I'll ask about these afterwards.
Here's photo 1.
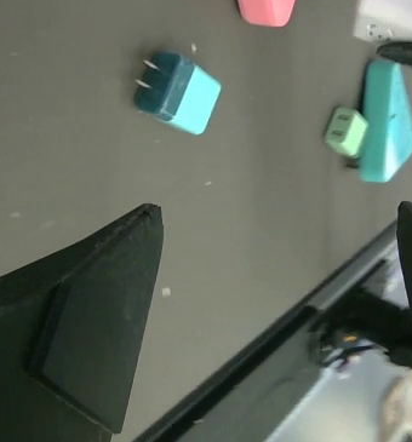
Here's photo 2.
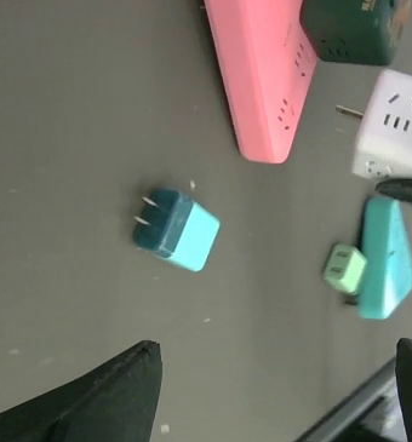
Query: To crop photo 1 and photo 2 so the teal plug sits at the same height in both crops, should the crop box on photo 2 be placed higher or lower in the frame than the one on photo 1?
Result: Lower.
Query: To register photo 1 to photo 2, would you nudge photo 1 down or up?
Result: Down.
